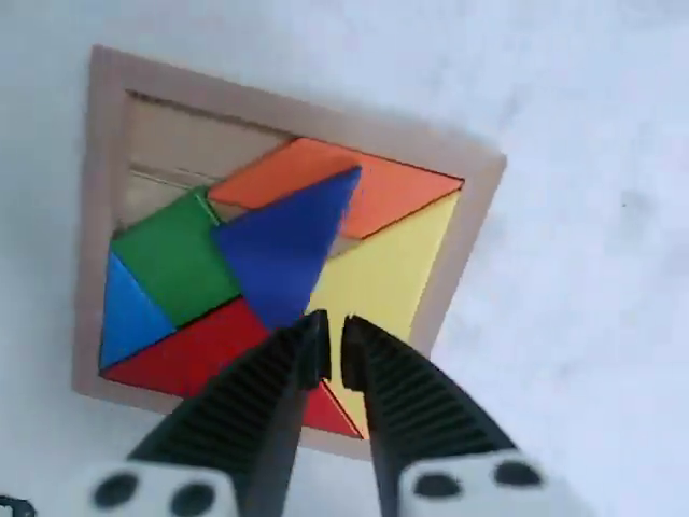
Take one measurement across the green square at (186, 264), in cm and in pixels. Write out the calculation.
True size ≈ 3.3 cm
Edge pixels: (155, 213), (213, 307)
Size in the image = √((213 − 155)² + (307 − 213)²) = 110 px
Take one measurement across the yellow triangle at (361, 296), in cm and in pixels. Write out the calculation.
True size ≈ 3.2 cm
Edge pixels: (317, 281), (414, 315)
Size in the image = √((414 − 317)² + (315 − 281)²) = 103 px
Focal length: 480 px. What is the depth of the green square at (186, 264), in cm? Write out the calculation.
Depth = focal length × true size / size in the image = 480 × 3.3 / 110 = 14.4 cm
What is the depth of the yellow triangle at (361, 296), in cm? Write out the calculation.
Depth = focal length × true size / size in the image = 480 × 3.2 / 103 = 14.9 cm
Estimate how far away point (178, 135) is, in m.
0.140
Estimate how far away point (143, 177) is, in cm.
14.6
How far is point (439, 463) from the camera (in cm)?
7.7
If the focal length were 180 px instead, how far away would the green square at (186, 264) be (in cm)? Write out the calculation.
Depth = focal length × true size / size in the image = 180 × 3.3 / 110 = 5.4 cm
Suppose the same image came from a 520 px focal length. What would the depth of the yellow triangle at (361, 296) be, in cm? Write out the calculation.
Depth = focal length × true size / size in the image = 520 × 3.2 / 103 = 16.2 cm
